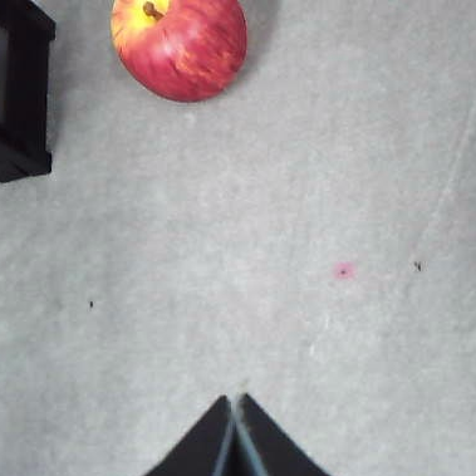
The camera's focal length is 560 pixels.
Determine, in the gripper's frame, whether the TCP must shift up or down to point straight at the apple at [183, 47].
up

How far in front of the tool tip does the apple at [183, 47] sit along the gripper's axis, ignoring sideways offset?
about 8.3 in

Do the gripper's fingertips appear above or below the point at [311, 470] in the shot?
above

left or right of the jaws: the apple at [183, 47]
left

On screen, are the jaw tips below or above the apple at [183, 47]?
below

